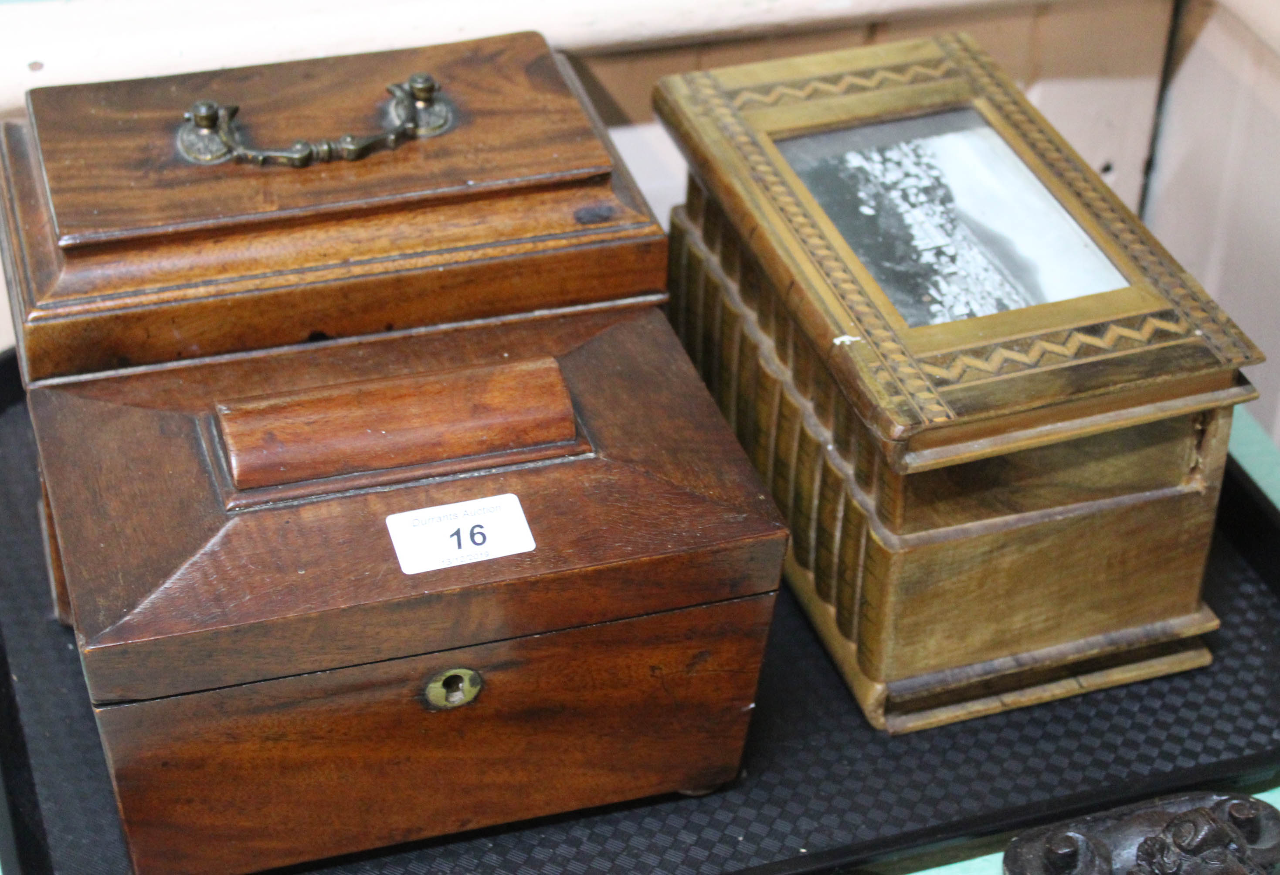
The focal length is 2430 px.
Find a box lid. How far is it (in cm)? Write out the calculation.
Pixel: (371, 447)
Endpoints: (54, 534), (745, 463)
Size in the image = sqrt((745 - 54)**2 + (534 - 463)**2) = 695 px
True size ~ 20.6 cm
Distance from the camera = focal length * true size / size in the image = 2430 * 20.6 / 695 = 72.0 cm
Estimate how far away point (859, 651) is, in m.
0.80
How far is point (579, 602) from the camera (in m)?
0.72
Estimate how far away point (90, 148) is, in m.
0.78
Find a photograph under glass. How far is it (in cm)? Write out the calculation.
Pixel: (948, 217)
Endpoints: (782, 140), (1123, 286)
Size in the image = sqrt((1123 - 782)**2 + (286 - 140)**2) = 371 px
True size ~ 12.5 cm
Distance from the camera = focal length * true size / size in the image = 2430 * 12.5 / 371 = 81.9 cm
